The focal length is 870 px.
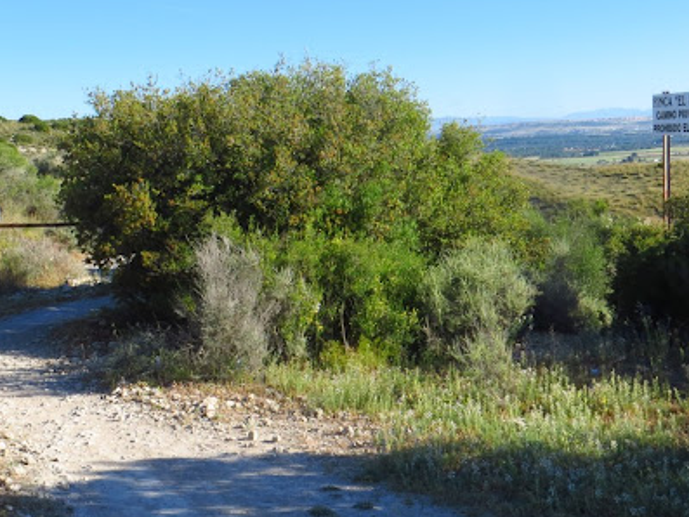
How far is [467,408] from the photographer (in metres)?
8.37

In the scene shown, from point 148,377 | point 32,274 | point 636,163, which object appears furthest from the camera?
point 636,163

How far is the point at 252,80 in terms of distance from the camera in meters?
13.7

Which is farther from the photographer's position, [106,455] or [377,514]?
[106,455]

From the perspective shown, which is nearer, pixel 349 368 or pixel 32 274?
pixel 349 368

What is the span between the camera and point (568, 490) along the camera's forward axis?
638cm

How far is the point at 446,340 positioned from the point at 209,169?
3946 mm

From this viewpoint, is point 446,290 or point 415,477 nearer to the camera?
point 415,477

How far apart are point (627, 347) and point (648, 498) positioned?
5040 mm

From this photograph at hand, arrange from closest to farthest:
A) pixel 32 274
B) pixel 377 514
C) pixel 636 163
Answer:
pixel 377 514 → pixel 32 274 → pixel 636 163

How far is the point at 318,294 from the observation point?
421 inches

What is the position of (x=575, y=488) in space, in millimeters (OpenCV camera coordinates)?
(1626, 1630, 6368)

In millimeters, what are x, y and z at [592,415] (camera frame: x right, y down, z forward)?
(2364, 1505, 8619)

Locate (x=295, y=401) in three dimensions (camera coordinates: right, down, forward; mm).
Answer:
(-509, 1490, 9059)

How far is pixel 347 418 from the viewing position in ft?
28.1

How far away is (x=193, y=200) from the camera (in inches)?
461

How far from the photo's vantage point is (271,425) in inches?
332

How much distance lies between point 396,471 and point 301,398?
2.33 metres

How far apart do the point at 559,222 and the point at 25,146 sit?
38.8 m

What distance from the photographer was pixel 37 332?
1295 cm

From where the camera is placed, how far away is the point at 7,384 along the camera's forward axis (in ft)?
32.1

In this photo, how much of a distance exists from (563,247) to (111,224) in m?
8.51

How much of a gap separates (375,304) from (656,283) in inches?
145
